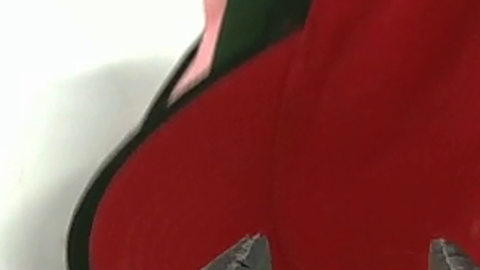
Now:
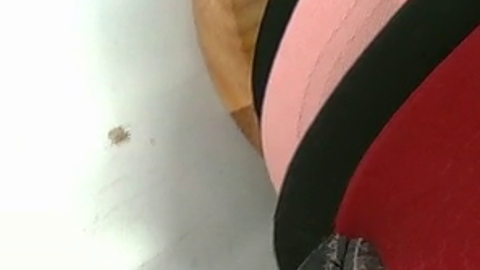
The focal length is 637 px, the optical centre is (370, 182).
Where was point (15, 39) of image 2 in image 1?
[11, 184]
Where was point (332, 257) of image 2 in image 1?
on the gripper
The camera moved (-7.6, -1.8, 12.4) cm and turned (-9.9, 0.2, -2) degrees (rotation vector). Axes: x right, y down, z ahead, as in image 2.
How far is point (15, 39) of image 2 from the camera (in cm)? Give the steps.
Same point in image 1: (11, 184)
Lens distortion: too large to triangulate
Depth ≈ 18.1 cm
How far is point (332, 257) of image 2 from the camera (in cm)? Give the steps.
Same point in image 1: it moves with the camera, so can't triangulate
Depth ≈ 12.8 cm
